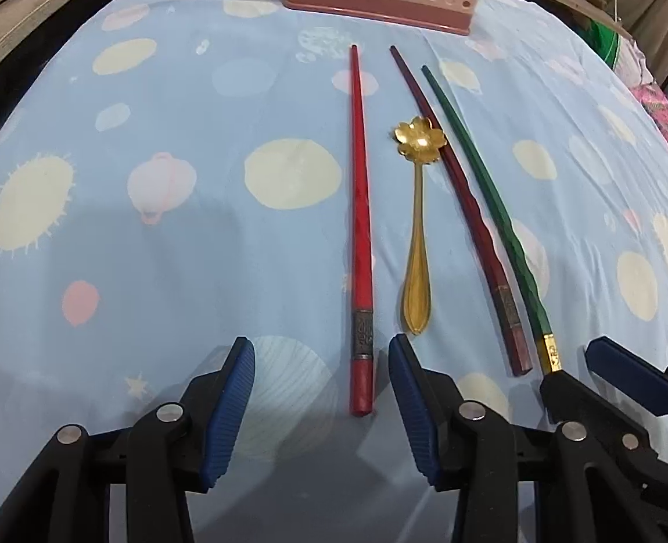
range to the bright red chopstick near (358, 245)	15 cm
spatial distance the table near (87, 251) to the dark maroon chopstick near (473, 215)	18 cm
the surface at (541, 249) farther than the table near (87, 251) by	3 cm
3D dist the surface at (380, 319) to the bright red chopstick near (358, 245)	3 cm
measured depth of the flower-shaped bowl near (416, 222)	16 cm
the dark maroon chopstick near (473, 215) distance from lens	17 cm
